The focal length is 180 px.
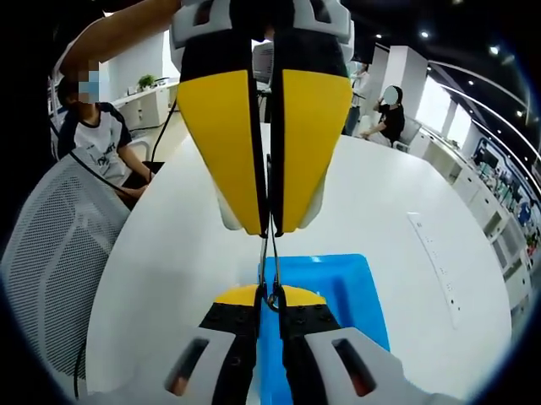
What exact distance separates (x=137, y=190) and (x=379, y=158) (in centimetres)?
93.1

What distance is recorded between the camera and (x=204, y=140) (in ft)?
0.14

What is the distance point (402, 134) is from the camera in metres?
1.58

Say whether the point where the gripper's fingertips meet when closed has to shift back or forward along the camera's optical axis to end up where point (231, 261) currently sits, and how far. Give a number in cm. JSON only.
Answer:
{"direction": "forward", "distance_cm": 9.2}

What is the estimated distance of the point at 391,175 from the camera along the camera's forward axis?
1.507 ft

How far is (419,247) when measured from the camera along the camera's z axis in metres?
0.26

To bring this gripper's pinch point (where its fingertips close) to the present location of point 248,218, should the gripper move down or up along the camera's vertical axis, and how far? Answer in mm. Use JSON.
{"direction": "up", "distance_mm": 58}

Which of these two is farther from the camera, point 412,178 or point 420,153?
point 420,153

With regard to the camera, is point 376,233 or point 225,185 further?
point 376,233

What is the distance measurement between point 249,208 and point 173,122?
348.2cm

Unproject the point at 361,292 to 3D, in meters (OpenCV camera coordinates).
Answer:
(0.100, 0.098, 0.166)

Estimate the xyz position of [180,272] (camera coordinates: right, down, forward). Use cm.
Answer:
(-11.6, 8.4, 19.3)

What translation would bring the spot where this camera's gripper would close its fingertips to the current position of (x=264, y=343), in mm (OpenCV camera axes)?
(-13, 80, 18)

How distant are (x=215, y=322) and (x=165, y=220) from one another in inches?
9.36

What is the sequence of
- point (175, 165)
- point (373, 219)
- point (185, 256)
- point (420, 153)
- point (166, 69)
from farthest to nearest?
point (166, 69) > point (420, 153) > point (175, 165) > point (373, 219) > point (185, 256)

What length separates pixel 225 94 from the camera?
38 mm

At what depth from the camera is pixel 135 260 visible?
18.7 centimetres

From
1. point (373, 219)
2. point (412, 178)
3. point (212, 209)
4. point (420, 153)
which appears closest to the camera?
point (212, 209)

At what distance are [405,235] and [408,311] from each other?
0.528 feet

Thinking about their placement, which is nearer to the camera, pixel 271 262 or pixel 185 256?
pixel 271 262

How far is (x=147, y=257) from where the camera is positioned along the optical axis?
0.641 ft

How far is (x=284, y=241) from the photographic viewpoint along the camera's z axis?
249 mm

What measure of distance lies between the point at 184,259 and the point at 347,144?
606 mm

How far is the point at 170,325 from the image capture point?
5.55 inches

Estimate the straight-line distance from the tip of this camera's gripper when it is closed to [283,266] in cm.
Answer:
4.8

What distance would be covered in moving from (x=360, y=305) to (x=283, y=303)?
0.438 ft

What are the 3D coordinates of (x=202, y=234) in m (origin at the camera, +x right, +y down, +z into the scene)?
(-0.101, 0.041, 0.241)
